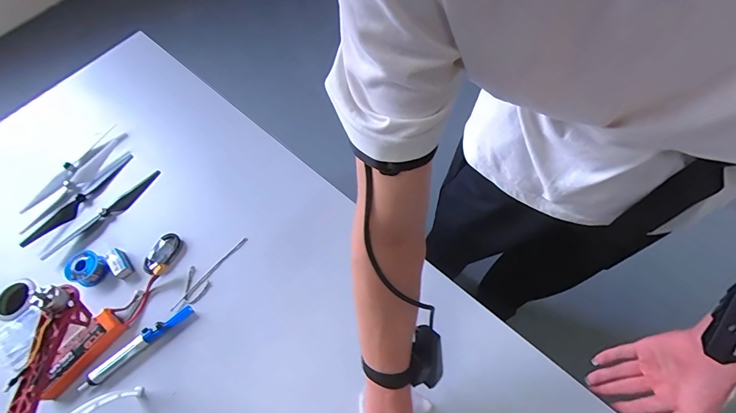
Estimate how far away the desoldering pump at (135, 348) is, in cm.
58.6
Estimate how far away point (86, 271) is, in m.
0.633
